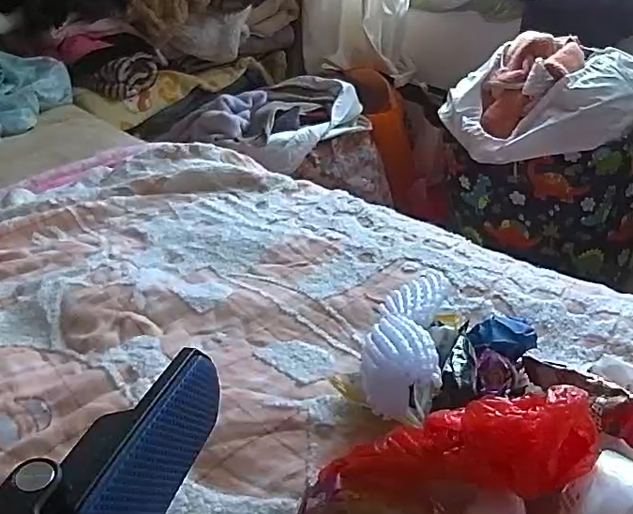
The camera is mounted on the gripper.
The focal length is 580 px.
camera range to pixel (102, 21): 149.5 centimeters
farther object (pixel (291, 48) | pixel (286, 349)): pixel (291, 48)
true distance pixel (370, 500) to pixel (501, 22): 165.2 centimeters
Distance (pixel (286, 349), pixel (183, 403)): 33.0 centimeters
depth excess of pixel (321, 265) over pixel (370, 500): 26.6 centimeters
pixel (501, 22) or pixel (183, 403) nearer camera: pixel (183, 403)
